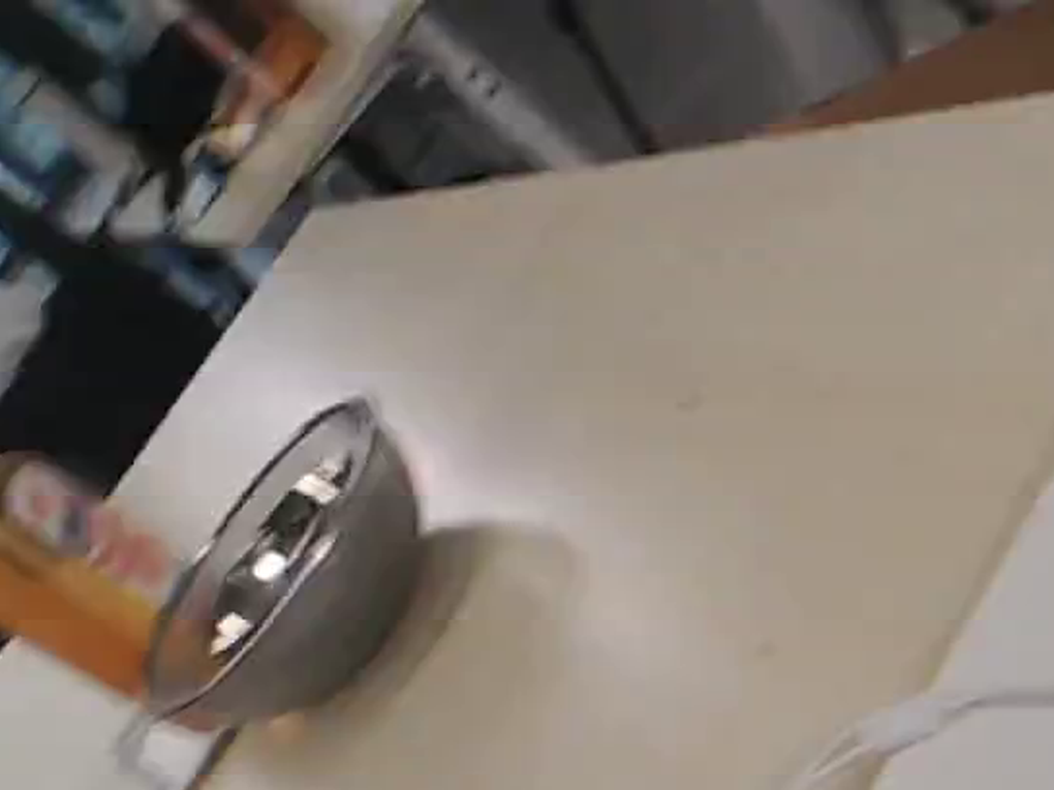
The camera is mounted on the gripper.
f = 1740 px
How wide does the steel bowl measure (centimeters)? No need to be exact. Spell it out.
Twenty centimetres
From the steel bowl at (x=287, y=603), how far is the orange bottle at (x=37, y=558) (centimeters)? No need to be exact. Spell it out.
Twenty-four centimetres
